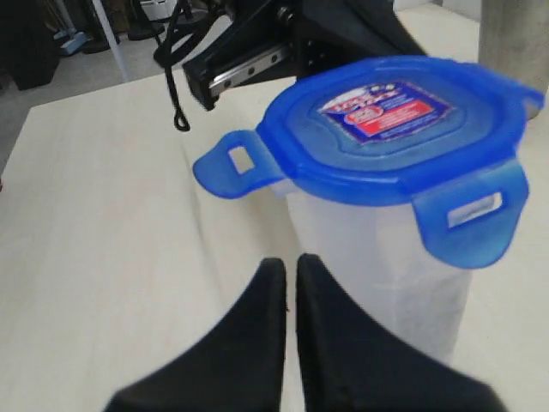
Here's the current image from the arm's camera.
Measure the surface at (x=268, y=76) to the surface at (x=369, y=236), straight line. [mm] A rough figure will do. 143 mm
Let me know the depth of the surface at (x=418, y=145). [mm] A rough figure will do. 130 mm
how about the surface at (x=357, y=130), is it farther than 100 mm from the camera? yep
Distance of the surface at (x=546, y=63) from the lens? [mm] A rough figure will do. 415 mm
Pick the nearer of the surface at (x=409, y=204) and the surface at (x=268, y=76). the surface at (x=409, y=204)
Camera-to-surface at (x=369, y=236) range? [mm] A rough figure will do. 134 mm
